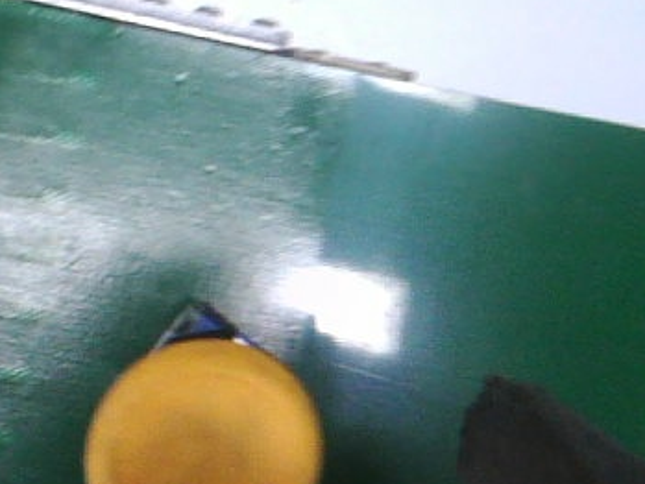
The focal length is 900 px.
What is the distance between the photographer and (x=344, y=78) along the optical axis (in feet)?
0.738

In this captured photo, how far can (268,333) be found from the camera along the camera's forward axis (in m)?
0.220

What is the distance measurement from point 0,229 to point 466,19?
0.169 meters

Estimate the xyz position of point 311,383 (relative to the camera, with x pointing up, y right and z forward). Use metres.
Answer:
(-0.034, -0.003, 0.222)

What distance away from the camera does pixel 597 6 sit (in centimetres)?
30.9

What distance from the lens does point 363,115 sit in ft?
0.740

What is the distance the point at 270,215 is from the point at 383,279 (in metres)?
0.032

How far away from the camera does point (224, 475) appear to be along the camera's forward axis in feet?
0.531

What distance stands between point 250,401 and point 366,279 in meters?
0.069

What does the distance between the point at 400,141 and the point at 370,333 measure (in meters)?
0.048

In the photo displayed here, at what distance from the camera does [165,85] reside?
0.716 ft

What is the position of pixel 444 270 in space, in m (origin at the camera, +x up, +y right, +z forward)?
(-0.007, 0.030, 0.227)

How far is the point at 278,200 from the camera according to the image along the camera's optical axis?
222mm

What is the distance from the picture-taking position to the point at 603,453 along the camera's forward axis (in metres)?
0.098

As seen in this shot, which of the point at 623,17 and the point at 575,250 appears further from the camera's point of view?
the point at 623,17

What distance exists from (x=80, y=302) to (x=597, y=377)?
0.127 metres

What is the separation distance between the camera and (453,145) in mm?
228

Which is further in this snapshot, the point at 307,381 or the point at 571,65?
the point at 571,65

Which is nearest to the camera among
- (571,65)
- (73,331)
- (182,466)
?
(182,466)

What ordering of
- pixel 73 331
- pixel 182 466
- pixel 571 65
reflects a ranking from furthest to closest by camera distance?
1. pixel 571 65
2. pixel 73 331
3. pixel 182 466

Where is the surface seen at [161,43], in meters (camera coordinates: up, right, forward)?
(0.049, -0.039, 0.218)

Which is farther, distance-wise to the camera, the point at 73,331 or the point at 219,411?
the point at 73,331
